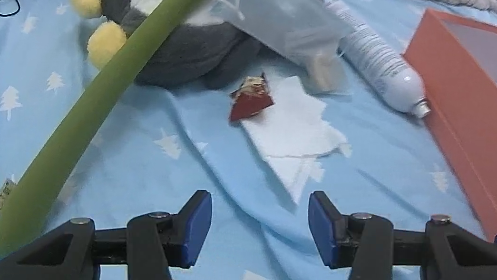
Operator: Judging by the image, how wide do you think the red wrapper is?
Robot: Around 4.0 centimetres across.
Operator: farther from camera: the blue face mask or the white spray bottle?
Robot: The white spray bottle is more distant.
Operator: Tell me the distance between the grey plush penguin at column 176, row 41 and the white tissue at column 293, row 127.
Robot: It comes to 15.0 centimetres.
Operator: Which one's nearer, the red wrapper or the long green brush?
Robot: The long green brush is closer to the camera.
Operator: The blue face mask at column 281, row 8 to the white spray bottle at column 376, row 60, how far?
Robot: 15.6 centimetres or so.
